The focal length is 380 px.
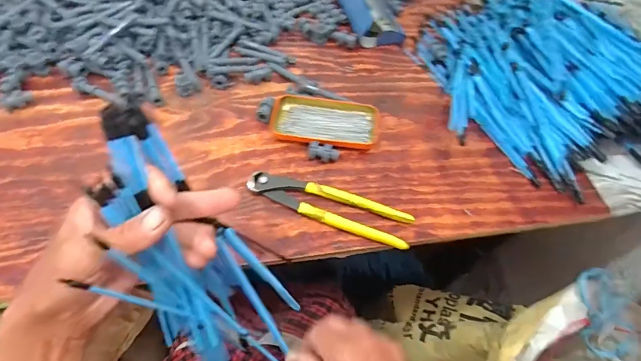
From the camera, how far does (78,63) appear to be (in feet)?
1.918

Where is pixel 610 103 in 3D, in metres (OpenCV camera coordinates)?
(0.423, -0.113, 0.556)

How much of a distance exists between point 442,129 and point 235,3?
1.369 ft

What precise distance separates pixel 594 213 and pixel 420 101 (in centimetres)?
28.3

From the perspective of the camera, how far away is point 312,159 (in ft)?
1.712

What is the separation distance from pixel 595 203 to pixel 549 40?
281 mm

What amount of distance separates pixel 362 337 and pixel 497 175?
0.316 meters

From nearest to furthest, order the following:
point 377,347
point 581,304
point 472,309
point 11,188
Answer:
point 377,347 → point 11,188 → point 581,304 → point 472,309

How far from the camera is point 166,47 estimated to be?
607 millimetres

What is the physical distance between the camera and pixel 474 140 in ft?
1.833

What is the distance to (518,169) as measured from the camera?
54.0 centimetres

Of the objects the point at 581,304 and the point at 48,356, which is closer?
the point at 48,356

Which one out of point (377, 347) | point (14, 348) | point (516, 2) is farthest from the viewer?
point (516, 2)

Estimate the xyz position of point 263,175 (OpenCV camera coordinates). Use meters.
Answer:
(-0.072, -0.006, 0.482)

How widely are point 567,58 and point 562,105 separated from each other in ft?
0.334

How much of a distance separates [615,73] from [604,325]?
37.7 centimetres

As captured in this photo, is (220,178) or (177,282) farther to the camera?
(220,178)

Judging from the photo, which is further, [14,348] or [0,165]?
[0,165]

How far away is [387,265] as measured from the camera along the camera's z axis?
101.7cm

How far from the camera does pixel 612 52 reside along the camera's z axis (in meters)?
0.592

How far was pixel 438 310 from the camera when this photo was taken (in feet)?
2.770

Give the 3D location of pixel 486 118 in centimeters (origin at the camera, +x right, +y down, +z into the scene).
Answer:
(24.3, -9.0, 56.0)

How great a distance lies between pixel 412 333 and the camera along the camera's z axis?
73.1cm
